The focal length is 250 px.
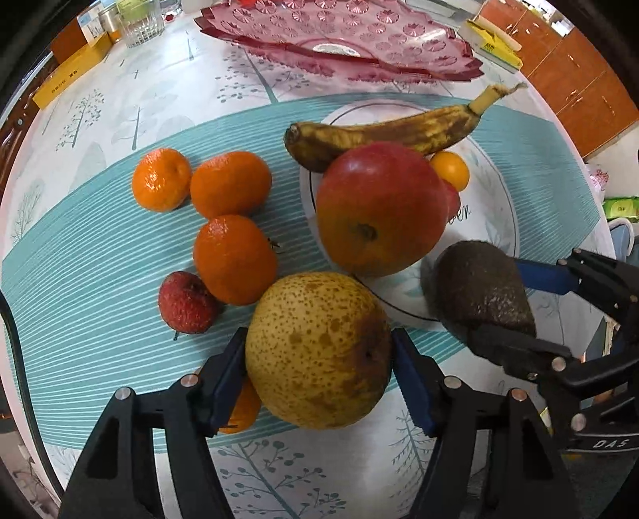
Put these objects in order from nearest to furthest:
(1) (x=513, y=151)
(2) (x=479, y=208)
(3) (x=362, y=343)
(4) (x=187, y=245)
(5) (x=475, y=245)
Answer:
(3) (x=362, y=343) → (5) (x=475, y=245) → (4) (x=187, y=245) → (2) (x=479, y=208) → (1) (x=513, y=151)

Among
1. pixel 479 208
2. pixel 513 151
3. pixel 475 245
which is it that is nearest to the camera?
pixel 475 245

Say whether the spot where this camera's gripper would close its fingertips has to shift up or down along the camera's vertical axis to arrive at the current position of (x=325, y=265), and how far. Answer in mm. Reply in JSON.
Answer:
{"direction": "up", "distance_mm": 38}

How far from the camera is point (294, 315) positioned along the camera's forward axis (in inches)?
3.39

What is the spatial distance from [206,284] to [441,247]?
15.1 centimetres

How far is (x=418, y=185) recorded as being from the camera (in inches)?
3.73

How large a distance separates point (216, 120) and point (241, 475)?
0.262 metres

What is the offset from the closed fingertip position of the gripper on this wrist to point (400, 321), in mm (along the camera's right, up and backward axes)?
(52, 3, -15)

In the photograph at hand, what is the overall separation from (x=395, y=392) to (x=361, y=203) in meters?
0.116

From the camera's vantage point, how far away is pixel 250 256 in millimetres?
104

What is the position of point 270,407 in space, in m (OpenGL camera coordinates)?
(-0.019, -0.056, -0.088)

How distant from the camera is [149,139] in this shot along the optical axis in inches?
5.90

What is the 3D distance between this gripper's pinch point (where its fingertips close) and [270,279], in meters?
0.042

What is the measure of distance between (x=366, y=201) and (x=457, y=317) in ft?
0.243

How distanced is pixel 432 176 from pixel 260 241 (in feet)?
0.280

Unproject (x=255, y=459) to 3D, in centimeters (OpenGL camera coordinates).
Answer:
(-3.9, -11.9, -11.8)

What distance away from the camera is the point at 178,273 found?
0.113 m

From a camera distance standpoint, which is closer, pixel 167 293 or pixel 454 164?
pixel 167 293

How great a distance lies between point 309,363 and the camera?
0.259ft

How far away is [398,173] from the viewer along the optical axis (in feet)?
0.307

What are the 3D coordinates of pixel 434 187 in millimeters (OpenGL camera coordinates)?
(53, 38, -98)

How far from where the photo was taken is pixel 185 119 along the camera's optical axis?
157mm

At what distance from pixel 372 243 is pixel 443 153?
104mm

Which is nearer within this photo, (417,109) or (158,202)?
(158,202)

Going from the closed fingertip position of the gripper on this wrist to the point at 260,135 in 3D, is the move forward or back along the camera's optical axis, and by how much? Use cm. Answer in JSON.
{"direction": "forward", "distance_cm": 2.9}

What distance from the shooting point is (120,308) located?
0.125m
